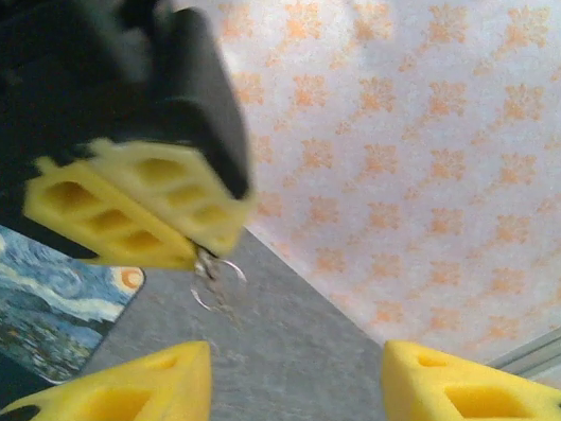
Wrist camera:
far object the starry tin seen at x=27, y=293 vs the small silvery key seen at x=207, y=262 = the starry tin
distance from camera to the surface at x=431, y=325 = 721 millimetres
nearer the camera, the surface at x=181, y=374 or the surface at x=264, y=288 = the surface at x=181, y=374
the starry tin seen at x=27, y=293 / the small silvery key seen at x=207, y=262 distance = 259 millimetres
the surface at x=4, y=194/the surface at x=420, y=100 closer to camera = the surface at x=4, y=194
